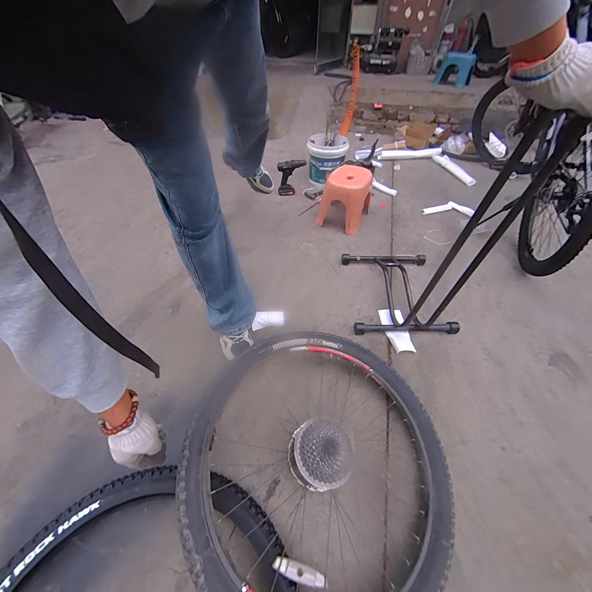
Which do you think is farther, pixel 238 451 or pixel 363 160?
pixel 363 160

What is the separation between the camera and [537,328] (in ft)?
3.268

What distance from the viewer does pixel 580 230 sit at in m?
0.889

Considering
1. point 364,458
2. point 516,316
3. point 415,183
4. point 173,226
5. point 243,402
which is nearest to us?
point 173,226

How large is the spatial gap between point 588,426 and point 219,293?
3.893ft

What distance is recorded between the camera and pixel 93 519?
1.979ft

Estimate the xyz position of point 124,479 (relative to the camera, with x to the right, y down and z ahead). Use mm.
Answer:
(-428, 459, 633)

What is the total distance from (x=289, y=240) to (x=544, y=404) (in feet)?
3.867

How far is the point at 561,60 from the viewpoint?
13.78 inches

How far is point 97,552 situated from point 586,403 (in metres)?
1.432

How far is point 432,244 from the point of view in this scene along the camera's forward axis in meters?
1.327

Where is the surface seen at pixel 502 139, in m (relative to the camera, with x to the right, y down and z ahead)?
(1.581, -1.199, 1.933)

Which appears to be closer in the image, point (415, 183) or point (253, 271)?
point (253, 271)

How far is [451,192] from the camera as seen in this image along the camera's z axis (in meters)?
1.785

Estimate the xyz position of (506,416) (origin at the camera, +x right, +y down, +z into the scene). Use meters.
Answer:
(0.653, 0.375, 0.786)

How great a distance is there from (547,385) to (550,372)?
0.211 ft

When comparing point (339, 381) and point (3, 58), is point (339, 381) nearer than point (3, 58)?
No

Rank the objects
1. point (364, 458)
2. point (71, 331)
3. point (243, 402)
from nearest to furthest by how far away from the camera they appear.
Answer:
point (71, 331)
point (364, 458)
point (243, 402)

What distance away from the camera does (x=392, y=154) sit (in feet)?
6.554

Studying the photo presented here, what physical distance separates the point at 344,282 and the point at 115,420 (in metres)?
0.923

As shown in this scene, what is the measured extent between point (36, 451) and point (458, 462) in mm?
1182

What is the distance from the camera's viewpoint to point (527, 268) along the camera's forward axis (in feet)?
3.884

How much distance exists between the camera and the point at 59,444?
2.368 feet
